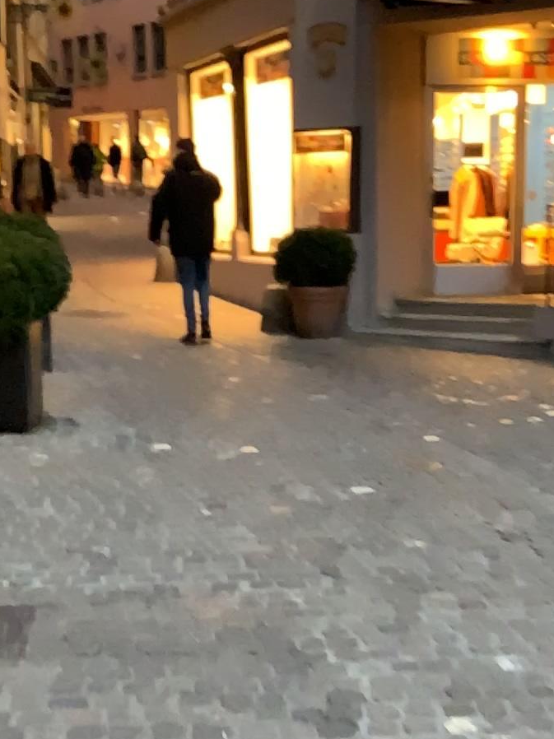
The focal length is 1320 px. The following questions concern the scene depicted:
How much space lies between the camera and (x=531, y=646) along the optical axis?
382cm

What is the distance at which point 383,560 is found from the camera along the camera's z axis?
4744 millimetres

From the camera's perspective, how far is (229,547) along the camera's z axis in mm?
4885

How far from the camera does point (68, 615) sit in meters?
4.09

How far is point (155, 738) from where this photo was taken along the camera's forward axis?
3138mm
